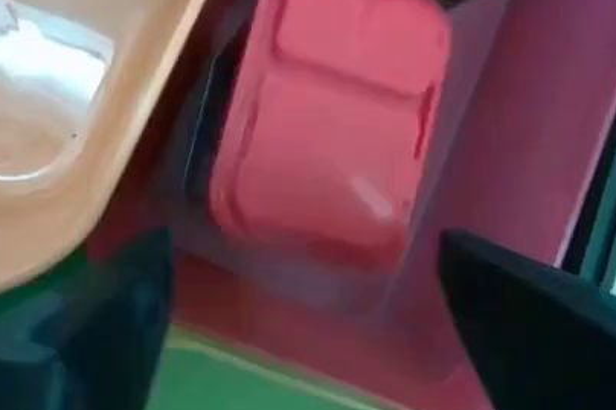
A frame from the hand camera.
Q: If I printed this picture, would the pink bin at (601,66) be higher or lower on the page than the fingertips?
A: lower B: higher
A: B: higher
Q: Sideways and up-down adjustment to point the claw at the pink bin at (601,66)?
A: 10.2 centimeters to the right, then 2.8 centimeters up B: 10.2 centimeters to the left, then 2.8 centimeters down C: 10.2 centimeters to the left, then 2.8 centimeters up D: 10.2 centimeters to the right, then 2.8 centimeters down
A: A: 10.2 centimeters to the right, then 2.8 centimeters up
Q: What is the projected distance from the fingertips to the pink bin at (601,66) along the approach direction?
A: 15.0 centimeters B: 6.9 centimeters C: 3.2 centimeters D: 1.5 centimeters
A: B: 6.9 centimeters
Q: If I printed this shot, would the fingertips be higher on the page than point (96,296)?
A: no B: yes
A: B: yes
